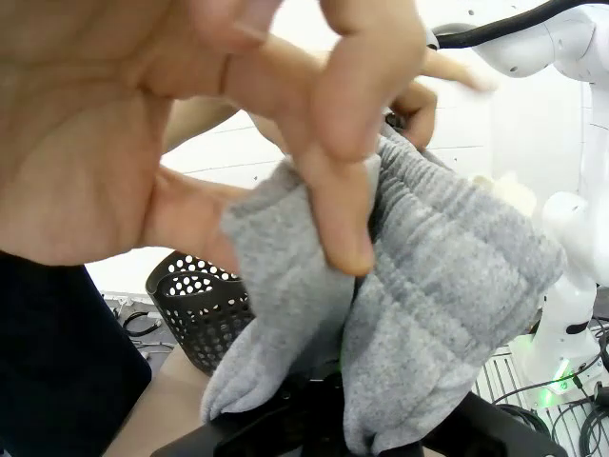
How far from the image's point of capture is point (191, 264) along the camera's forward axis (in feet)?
2.314

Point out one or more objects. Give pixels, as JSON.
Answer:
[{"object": "ribbed grey cloth", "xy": [438, 294]}]

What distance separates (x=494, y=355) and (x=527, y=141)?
1241mm

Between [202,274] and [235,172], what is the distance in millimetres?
1161

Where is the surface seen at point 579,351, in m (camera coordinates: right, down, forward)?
(0.579, 0.250, 0.520)

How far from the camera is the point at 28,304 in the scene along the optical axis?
390mm

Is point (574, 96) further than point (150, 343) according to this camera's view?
No

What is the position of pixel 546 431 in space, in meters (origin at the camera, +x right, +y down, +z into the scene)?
(0.479, 0.391, 0.466)

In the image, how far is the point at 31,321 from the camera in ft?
1.278

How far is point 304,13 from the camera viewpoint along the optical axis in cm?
144.6

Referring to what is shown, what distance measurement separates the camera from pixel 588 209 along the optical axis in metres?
0.444

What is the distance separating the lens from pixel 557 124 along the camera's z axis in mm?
1341

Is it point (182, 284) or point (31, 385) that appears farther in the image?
point (182, 284)

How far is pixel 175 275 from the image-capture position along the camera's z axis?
65.4 cm

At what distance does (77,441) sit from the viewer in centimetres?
40.8

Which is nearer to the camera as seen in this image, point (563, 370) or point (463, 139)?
point (563, 370)

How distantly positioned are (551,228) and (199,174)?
168.1 cm

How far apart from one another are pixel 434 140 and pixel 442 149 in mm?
58
